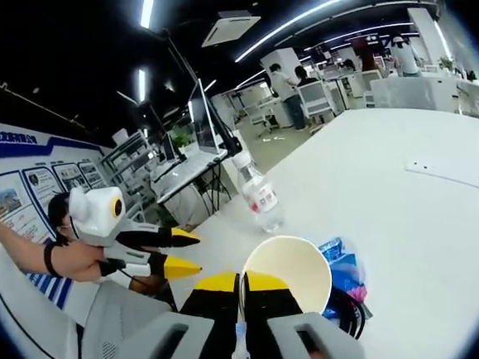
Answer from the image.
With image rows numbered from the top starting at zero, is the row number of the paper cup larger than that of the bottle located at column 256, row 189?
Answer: Yes.
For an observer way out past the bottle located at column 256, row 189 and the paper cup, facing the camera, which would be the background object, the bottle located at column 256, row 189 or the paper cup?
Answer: The paper cup.
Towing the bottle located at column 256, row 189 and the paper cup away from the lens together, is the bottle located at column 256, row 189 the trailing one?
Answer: No.
